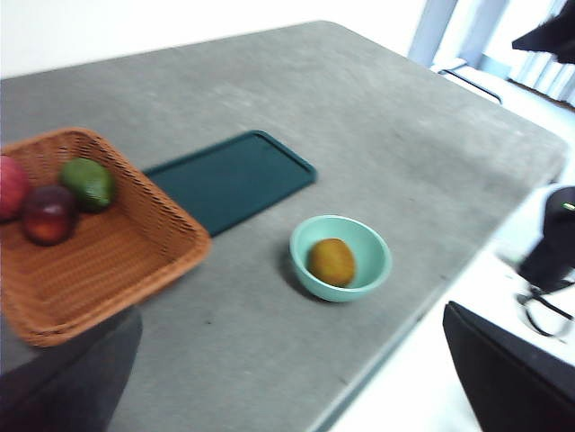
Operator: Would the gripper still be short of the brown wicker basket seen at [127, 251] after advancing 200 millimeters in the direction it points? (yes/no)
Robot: Yes.
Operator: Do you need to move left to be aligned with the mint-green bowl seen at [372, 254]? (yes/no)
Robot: No.
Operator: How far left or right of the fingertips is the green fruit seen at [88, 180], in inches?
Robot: Left 9.8 inches.
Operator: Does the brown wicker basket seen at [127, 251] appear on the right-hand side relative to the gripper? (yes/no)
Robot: No.
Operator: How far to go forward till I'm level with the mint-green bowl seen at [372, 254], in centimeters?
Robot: 36.3 centimeters.
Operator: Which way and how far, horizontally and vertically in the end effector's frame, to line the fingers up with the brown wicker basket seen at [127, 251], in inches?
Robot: Left 7.9 inches; down 5.5 inches.
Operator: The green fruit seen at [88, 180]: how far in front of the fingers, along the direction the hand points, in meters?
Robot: 0.371 meters.
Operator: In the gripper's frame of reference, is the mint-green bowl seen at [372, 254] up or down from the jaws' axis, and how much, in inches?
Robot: Down 6.1 inches.
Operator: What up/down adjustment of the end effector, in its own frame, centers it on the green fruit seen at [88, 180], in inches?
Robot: Down 2.4 inches.
